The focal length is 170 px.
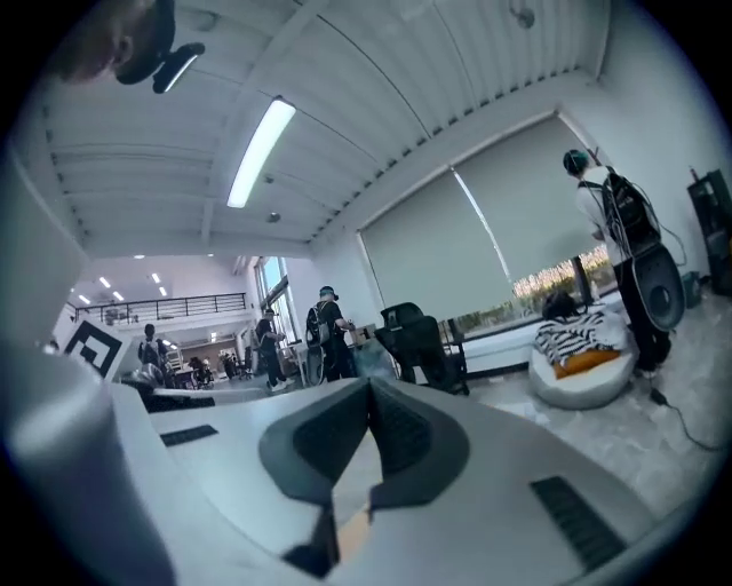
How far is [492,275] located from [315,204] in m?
2.628

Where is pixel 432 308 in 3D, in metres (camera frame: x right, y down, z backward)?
(0.857, 0.191, -2.235)

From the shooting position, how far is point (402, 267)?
2441mm

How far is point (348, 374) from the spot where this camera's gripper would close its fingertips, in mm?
2015

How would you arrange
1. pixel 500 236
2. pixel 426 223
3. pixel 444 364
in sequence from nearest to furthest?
1. pixel 444 364
2. pixel 500 236
3. pixel 426 223

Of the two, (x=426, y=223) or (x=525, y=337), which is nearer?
(x=525, y=337)

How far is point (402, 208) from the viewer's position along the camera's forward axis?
233.1 cm

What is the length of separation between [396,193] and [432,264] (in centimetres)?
111.4

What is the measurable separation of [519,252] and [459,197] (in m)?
0.987

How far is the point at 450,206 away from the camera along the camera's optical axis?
195.3cm

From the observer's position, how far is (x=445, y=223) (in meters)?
2.020

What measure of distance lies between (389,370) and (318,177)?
2.771 metres

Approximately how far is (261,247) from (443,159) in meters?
3.008

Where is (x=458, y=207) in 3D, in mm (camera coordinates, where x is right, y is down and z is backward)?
(1116, -1085, -1897)

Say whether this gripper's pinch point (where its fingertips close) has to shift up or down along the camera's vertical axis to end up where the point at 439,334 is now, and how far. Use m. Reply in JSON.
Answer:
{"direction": "down", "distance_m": 0.232}

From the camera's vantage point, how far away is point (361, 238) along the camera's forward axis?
278.2cm

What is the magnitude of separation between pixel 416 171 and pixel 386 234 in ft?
3.256

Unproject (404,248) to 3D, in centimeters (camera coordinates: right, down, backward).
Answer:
(50.3, -64.5, -239.0)

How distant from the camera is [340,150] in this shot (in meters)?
1.648

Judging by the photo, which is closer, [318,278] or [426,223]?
[426,223]

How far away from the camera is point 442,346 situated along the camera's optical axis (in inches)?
46.85

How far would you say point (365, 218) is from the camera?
254.9 cm

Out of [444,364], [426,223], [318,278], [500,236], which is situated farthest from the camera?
[318,278]

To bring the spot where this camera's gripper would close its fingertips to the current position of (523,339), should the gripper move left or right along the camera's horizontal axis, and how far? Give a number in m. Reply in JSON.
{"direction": "right", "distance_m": 1.649}

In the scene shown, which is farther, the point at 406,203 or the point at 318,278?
the point at 318,278

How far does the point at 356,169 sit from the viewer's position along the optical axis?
79.78 inches

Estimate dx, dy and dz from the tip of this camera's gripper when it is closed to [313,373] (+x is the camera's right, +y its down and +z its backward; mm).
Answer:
(-630, 868, -1744)
